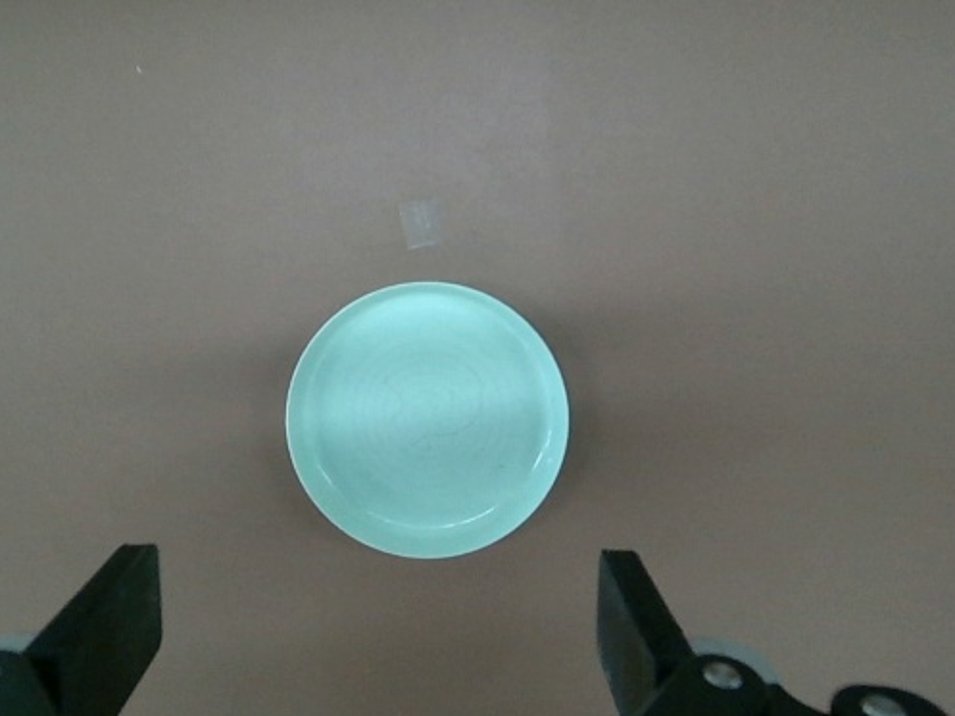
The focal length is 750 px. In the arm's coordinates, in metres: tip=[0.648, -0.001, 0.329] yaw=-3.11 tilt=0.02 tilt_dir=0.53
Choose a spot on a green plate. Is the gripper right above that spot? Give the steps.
Green plate: at (429, 400)
Going straight down, the gripper lands at: (424, 328)
Gap right in the image: about 0.002 m
Gap up in the image: about -0.049 m
Image right, in the arm's axes = (cos(yaw), sin(yaw)) = (cos(-3.11), sin(-3.11)) = (-1.000, -0.032)
Image up, in the arm's axes = (-sin(yaw), cos(yaw)) = (0.032, -1.000)
Move = gap right * image right + gap up * image up = 0.002 * (-1.000, -0.032) + (-0.049) * (0.032, -1.000) = (-0.004, 0.049) m
New position = tip + move = (0.648, -0.001) + (-0.004, 0.049) = (0.644, 0.048) m
Length of the move = sqrt((-0.004)^2 + 0.049^2) = 0.049 m
Lined up (within 0.02 m)? 0.049 >= 0.02, so no
